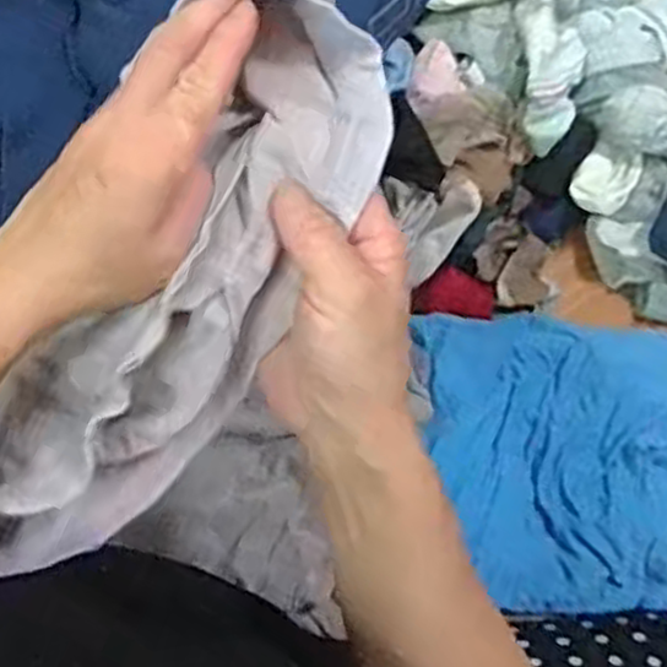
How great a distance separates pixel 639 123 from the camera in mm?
706

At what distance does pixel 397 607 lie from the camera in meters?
0.395

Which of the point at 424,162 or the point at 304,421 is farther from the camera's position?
the point at 424,162

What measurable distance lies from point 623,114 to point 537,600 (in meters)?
0.376

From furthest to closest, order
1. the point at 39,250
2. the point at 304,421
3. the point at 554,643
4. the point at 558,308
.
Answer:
the point at 558,308
the point at 554,643
the point at 304,421
the point at 39,250

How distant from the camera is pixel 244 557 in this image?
2.059 feet

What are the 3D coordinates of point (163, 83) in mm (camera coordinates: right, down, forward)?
(-68, -100, 334)

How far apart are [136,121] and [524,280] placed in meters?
0.475

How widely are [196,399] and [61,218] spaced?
0.106 m

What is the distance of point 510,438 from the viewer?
71.7cm

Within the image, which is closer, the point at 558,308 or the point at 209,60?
the point at 209,60

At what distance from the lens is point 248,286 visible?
37.8 centimetres

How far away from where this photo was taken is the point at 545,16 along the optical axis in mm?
710

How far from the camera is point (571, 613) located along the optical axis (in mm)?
698

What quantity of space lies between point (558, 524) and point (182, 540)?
0.278 metres

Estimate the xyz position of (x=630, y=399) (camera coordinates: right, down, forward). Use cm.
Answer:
(22.3, 4.6, 72.8)

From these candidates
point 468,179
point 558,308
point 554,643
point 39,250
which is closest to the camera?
point 39,250

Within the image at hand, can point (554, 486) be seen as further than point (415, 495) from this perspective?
Yes

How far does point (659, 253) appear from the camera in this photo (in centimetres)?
75.1

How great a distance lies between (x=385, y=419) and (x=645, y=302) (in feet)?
1.490

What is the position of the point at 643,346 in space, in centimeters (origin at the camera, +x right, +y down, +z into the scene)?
(23.5, 0.5, 73.0)

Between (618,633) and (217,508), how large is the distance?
11.17 inches

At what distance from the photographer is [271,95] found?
1.227 ft
